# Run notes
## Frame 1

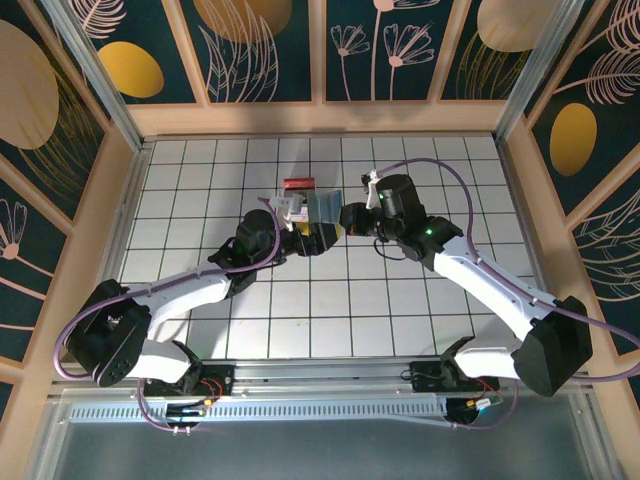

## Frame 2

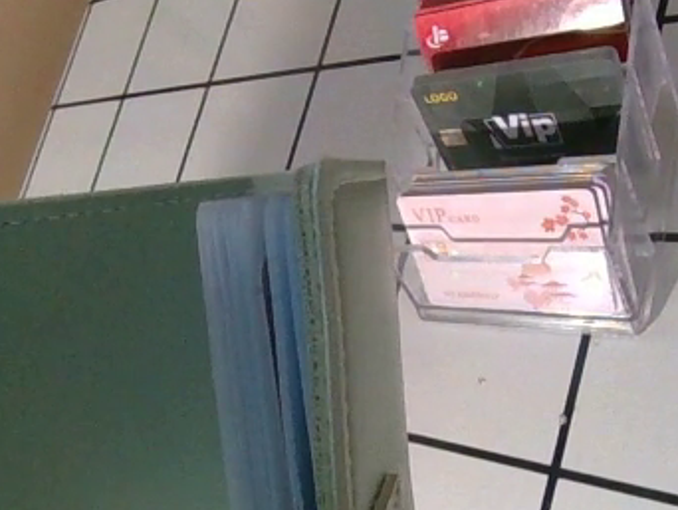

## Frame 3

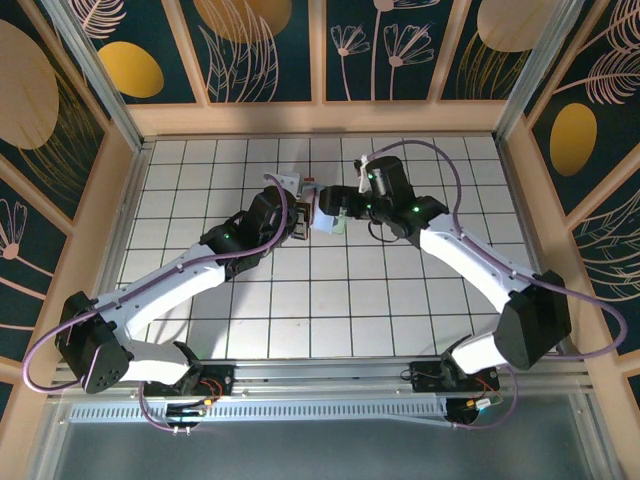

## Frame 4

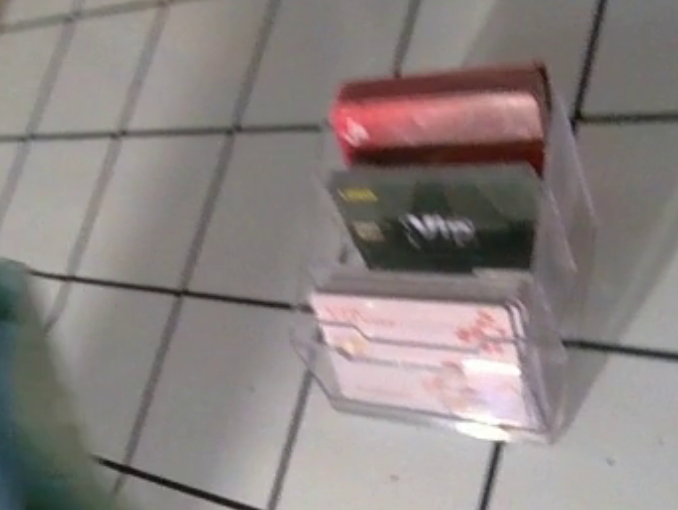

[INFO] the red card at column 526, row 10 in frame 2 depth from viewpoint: 30.3 cm.
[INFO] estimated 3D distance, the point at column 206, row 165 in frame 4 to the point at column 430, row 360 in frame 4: 21.6 cm.
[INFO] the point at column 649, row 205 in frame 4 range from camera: 31.7 cm.
